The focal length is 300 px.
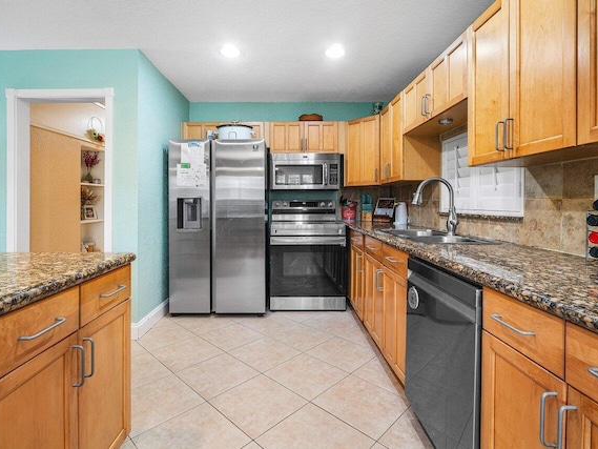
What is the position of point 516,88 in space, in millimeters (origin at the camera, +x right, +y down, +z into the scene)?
(946, -588, 1276)

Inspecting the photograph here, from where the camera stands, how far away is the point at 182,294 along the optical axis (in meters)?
3.10

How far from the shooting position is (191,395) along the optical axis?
71.7 inches

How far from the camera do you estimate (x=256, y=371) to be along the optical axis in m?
2.07

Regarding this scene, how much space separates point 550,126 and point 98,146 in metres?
5.11

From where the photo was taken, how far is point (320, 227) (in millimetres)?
3158

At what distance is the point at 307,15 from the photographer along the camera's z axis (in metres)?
2.10

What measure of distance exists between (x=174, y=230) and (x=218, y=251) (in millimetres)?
475

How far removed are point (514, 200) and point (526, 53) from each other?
84cm

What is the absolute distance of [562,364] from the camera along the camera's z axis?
694mm

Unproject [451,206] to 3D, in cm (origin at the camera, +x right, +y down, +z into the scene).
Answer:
(109, -13, 211)

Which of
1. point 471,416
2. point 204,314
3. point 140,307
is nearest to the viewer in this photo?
point 471,416

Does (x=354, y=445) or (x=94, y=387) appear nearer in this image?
(x=94, y=387)

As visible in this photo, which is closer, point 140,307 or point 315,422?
point 315,422

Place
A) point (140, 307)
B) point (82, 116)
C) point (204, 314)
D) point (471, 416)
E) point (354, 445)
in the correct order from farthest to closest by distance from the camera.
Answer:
point (82, 116) → point (204, 314) → point (140, 307) → point (354, 445) → point (471, 416)

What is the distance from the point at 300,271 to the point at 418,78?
2.06m

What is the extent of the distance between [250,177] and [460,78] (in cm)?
199

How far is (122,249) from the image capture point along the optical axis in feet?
8.67

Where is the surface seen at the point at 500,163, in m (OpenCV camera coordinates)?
(1.06, -0.32, 1.55)

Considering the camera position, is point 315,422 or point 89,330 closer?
point 89,330

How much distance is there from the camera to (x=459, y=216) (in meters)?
2.33

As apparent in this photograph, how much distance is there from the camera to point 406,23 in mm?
2167

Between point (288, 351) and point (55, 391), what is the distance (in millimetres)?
1635
